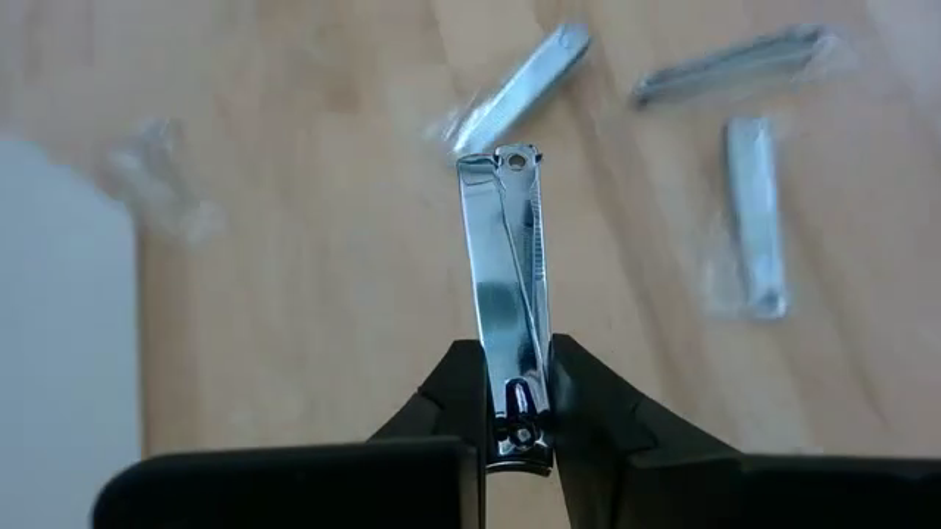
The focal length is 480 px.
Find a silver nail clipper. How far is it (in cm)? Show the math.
Position in the image: (502, 203)
Opposite edges: (476, 312), (548, 308)
Size in the image = sqrt((548 - 476)^2 + (312 - 308)^2) = 72 px
Physical size ≈ 1.5 cm
Depth = focal length * physical size / size in the image = 480 * 1.5 / 72 = 10.0 cm
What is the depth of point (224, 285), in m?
0.213
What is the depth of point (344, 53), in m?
0.238
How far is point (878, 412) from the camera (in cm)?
16.8
